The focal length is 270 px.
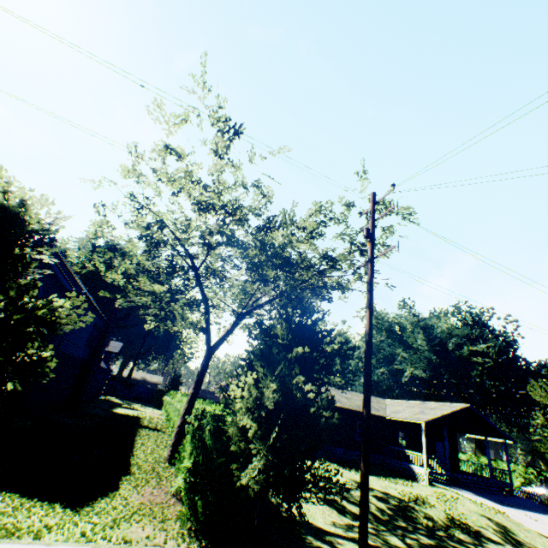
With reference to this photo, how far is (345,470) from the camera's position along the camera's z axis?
62.8 ft

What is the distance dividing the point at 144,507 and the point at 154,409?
1224 inches

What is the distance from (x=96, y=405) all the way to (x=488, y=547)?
29.8 meters

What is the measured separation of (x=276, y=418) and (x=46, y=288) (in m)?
16.2

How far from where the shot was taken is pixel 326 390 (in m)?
7.00

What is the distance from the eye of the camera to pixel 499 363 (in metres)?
59.6

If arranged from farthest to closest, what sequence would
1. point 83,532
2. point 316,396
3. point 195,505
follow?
point 195,505, point 83,532, point 316,396

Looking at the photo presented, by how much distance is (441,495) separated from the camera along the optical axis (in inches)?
663

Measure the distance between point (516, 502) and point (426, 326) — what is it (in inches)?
2281

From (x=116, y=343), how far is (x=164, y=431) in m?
20.6

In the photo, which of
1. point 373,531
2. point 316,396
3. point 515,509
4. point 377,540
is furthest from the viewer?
point 515,509

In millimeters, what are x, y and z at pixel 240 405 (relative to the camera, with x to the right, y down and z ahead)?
(-734, 2852, 5945)

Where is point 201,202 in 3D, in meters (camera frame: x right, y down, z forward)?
(-2.96, -2.92, 11.20)

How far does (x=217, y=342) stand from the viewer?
14797 millimetres

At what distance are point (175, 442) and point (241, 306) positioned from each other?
856 centimetres

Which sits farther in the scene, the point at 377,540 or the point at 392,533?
the point at 392,533

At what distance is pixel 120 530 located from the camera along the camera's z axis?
7453 millimetres

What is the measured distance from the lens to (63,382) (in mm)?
19422

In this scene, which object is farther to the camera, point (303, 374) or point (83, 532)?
point (83, 532)

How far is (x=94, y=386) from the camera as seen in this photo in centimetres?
3006

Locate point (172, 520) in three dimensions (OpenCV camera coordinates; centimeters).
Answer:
(-314, 762, 848)

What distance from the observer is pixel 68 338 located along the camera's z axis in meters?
17.5

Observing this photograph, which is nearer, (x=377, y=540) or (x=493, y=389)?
(x=377, y=540)
